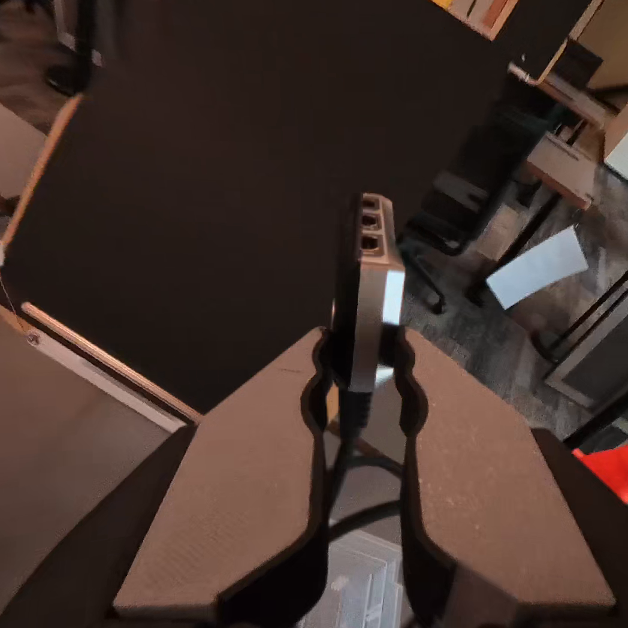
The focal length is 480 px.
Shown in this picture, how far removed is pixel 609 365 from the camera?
73.4cm

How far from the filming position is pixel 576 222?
4121 millimetres

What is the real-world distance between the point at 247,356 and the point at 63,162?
0.229m

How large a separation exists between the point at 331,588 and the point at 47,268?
41.3 cm

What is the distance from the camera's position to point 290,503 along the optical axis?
76 millimetres

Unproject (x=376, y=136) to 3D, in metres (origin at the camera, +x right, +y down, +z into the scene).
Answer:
(0.060, -0.155, 0.455)

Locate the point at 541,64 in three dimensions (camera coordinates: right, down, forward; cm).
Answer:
(110.6, -117.1, 237.9)

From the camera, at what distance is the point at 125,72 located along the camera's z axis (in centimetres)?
46.6

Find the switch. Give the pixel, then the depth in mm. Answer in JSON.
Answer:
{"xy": [373, 288], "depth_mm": 127}

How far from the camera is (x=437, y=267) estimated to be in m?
2.631

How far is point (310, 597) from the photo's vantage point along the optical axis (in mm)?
70

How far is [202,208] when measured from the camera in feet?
1.491

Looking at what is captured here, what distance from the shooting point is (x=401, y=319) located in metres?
2.188
